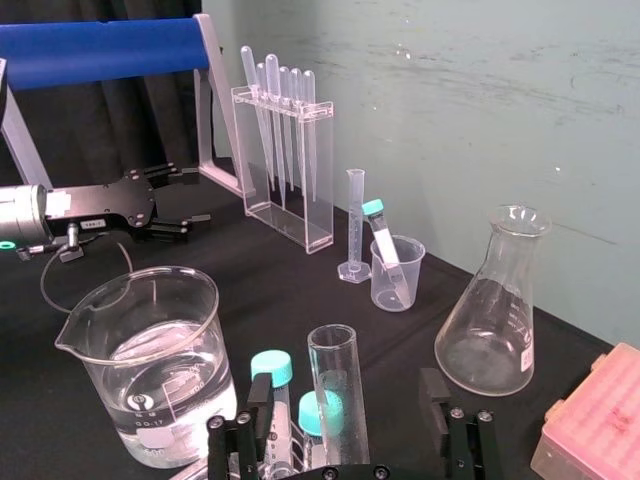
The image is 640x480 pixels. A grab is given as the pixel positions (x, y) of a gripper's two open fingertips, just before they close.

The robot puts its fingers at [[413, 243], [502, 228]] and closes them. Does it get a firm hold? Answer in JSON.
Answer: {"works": false, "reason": "slips"}

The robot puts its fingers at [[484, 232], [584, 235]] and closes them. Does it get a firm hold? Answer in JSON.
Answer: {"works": false, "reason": "slips"}

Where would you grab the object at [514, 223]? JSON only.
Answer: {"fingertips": [[465, 249], [555, 272]]}

